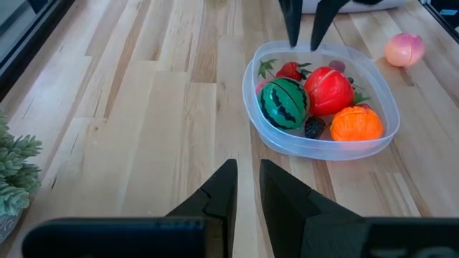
distance between the orange toy fruit @ (357,125) and the round red toy tomato @ (327,85) (centimetres) = 5.4
distance camera to the round red toy tomato (centimetres) = 25.6
the green-striped watermelon measured width (centimetres) = 5.0
